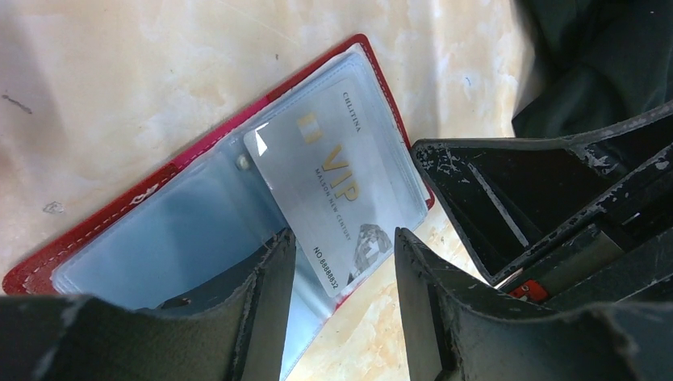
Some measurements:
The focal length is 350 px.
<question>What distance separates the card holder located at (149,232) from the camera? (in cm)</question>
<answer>It's about 12.5 centimeters away.</answer>
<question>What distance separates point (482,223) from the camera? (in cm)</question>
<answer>It's about 15.6 centimeters away.</answer>
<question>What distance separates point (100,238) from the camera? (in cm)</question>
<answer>It's about 11.6 centimeters away.</answer>
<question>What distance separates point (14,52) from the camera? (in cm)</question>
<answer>It's about 9.9 centimeters away.</answer>
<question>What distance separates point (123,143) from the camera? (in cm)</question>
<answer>It's about 11.7 centimeters away.</answer>
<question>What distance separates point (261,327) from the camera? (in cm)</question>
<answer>It's about 8.7 centimeters away.</answer>
